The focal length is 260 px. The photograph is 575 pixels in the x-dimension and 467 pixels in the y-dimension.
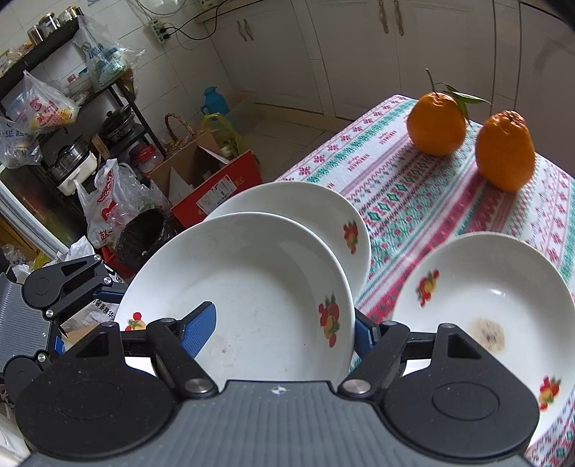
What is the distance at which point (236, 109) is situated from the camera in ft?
4.858

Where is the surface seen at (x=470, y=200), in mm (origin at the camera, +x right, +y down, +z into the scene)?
(211, -51, 236)

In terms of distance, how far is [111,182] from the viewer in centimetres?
95.9

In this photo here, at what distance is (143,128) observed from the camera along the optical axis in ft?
3.802

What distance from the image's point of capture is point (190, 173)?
1023 millimetres

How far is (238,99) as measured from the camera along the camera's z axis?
1.616 m

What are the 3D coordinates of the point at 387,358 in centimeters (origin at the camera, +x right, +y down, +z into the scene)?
(3.1, 3.2, 6.8)

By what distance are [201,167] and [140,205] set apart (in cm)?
31.3

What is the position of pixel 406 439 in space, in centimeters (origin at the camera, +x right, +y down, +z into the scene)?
(2.5, 3.8, 3.8)

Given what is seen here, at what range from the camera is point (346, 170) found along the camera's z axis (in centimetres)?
31.3

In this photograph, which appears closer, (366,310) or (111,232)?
(366,310)

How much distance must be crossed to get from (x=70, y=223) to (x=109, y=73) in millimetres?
767

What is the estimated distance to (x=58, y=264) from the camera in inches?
7.16

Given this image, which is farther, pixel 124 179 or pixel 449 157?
pixel 124 179

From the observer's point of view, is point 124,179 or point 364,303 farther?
point 124,179

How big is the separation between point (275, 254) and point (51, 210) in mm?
1394

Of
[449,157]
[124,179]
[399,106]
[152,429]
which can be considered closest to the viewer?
[152,429]

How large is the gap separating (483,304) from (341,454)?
0.218 m

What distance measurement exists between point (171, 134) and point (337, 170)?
151.0cm

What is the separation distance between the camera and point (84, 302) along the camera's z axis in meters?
0.181

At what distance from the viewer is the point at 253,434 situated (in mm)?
42

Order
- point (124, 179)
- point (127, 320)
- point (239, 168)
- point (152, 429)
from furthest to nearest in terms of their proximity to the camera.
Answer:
point (124, 179)
point (239, 168)
point (127, 320)
point (152, 429)

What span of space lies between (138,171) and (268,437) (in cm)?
152.0
